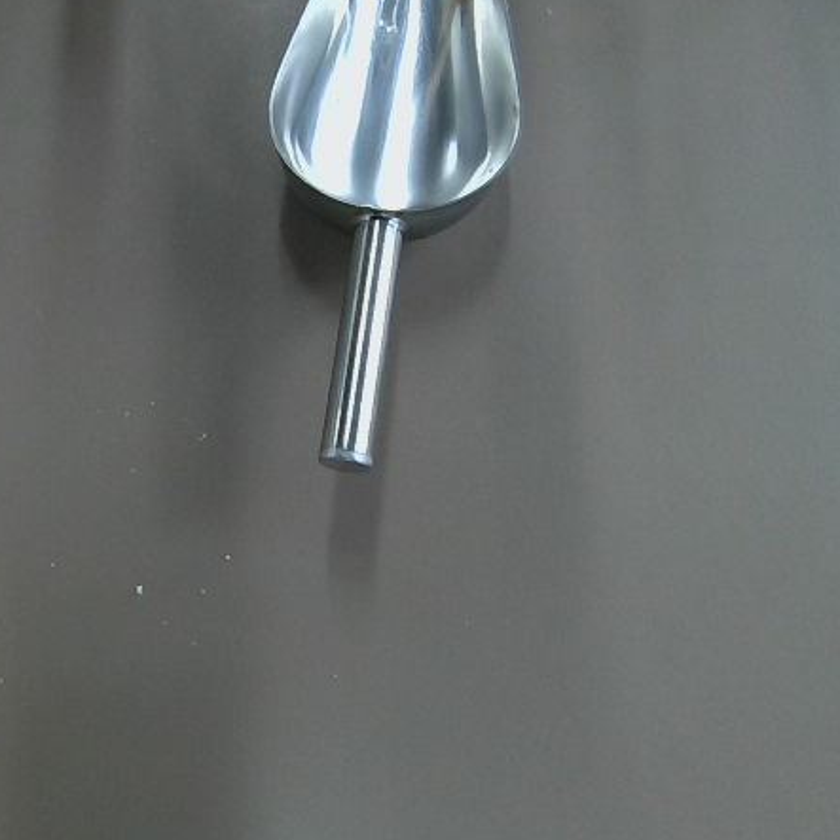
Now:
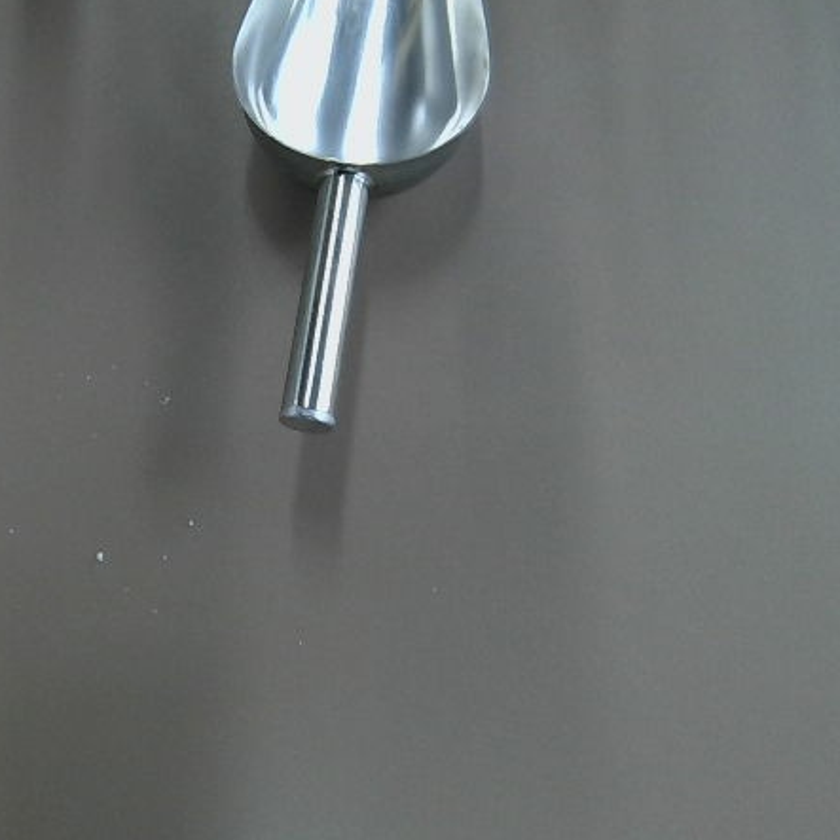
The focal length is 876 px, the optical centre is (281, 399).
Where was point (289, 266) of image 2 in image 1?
[323, 305]
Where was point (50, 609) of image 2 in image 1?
[90, 641]
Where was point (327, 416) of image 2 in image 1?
[364, 457]
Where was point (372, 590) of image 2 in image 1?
[406, 623]
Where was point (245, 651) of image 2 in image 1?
[281, 683]
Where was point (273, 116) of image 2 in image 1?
[309, 161]
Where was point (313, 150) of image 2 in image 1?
[348, 196]
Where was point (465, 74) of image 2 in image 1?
[495, 120]
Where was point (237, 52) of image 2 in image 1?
[274, 96]
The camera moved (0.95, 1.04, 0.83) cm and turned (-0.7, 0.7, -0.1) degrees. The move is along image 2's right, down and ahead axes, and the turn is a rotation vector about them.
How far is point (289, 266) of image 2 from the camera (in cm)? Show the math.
In image 1: (323, 305)
Lens distortion: small
Without the rotation = (323, 305) rotated by (0.7, -0.7, 0.1) degrees = (313, 294)
Shift in y = 294 − 266 = 28 px
Pixels from centre = 294 − 399 = -105 px
Depth = (focal length × move down − pixels from centre × move ahead) / shift = (876 × 1.04 − (-105) × 0.83) / 28 = (911.04 − (-87.15)) / 28 = 998.19 / 28 = 35.6 cm
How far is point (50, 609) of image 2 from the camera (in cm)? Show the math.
In image 1: (90, 641)
Lens distortion: small
Without the rotation = (90, 641) rotated by (0.7, -0.7, 0.1) degrees = (79, 630)
Shift in x = 79 − 50 = 29 px
Pixels from centre = 79 − 281 = -202 px
Depth = (focal length × move right − pixels from centre × move ahead) / shift = (876 × 0.95 − (-202) × 0.83) / 29 = (832.2 − (-167.66)) / 29 = 999.86 / 29 = 34.5 cm
